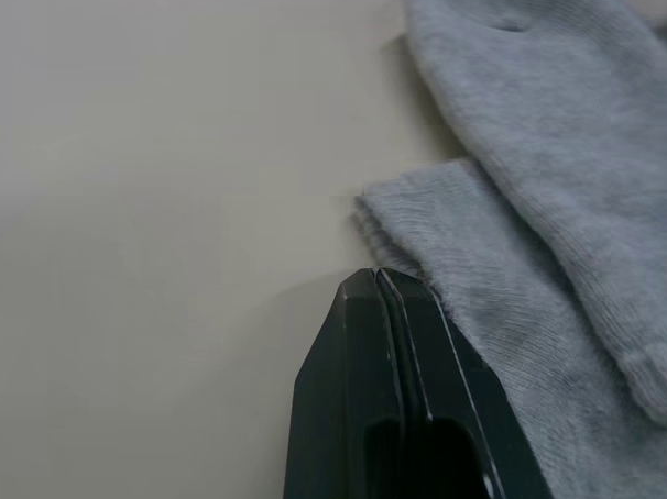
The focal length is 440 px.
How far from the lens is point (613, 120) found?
133mm

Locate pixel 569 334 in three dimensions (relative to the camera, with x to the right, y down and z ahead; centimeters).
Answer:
(4.9, 1.8, 9.1)

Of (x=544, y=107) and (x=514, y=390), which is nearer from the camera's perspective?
(x=514, y=390)

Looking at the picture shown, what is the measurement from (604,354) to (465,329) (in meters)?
0.032

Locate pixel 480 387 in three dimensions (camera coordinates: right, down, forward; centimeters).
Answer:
(2.1, 2.0, 6.2)

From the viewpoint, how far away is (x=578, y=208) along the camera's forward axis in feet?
0.340

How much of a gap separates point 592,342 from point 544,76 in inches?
3.35

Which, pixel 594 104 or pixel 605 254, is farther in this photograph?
pixel 594 104

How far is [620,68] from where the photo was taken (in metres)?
0.145

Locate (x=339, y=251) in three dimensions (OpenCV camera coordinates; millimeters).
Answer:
(1, 0, 112)

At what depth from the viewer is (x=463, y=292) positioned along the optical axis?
0.294 feet

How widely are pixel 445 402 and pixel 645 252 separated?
0.254ft

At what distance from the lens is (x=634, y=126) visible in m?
0.134

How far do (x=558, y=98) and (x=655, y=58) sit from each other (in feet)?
0.150

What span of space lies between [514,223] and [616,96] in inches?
2.90

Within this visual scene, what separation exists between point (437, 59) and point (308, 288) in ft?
0.238

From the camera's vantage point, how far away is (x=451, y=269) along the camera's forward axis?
0.299 ft

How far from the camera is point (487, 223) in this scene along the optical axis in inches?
4.02

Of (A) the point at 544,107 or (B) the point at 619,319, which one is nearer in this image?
(B) the point at 619,319

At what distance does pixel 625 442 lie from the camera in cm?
8.6

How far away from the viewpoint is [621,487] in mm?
83
